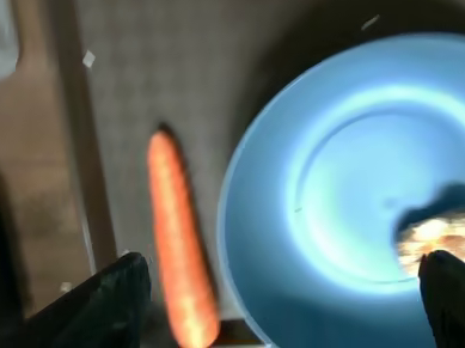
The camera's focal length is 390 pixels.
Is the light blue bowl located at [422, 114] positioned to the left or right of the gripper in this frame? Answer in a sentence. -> Relative to the end effector, the light blue bowl falls on the right.
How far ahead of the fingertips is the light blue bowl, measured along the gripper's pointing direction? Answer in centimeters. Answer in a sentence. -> Moving straight along its axis, the tool tip reaches the level of the light blue bowl after 14.7 centimeters.
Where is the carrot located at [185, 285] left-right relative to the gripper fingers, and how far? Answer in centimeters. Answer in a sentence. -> The arm's lateral step to align the jaws with the carrot is 6.4 centimeters to the left.
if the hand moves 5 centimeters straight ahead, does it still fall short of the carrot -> Yes
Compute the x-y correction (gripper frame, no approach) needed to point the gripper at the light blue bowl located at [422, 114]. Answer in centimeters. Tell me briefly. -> Go 8.4 centimeters to the right and 2.1 centimeters down.
